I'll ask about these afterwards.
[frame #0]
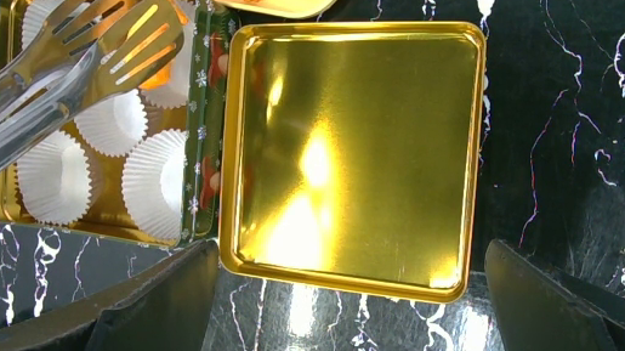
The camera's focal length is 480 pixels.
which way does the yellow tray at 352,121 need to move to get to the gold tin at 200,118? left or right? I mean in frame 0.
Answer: Left.
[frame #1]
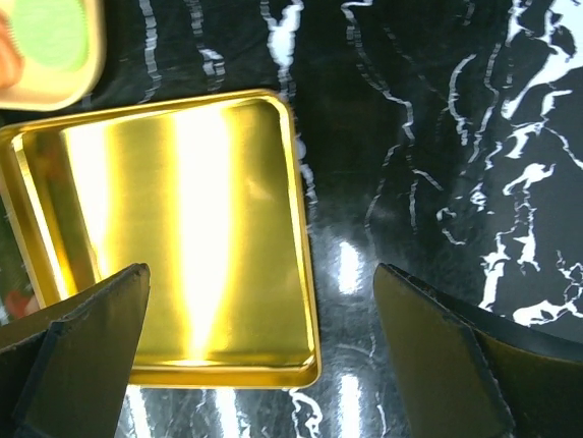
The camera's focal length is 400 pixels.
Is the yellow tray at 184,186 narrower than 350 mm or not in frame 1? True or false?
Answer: True.
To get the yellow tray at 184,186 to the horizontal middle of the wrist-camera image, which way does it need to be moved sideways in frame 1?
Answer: Right.
